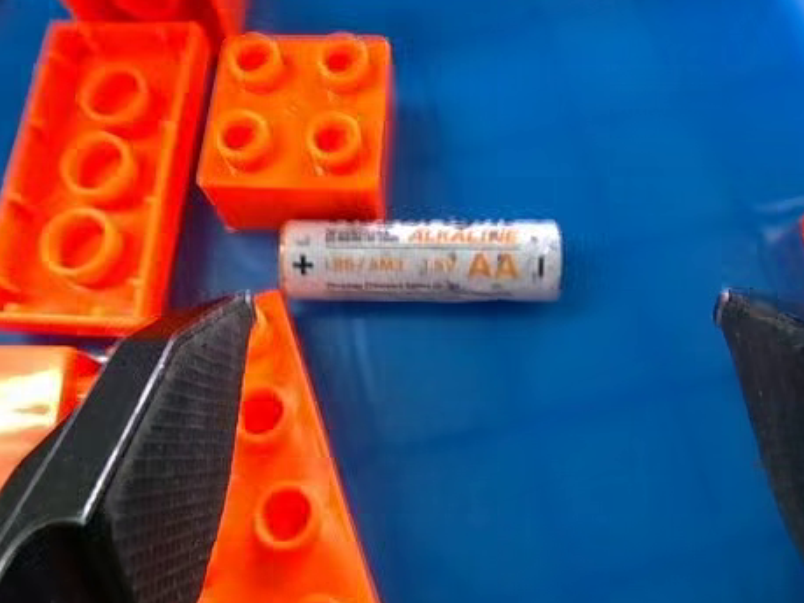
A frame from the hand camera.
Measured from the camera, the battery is twelve centimetres away.
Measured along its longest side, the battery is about five centimetres.
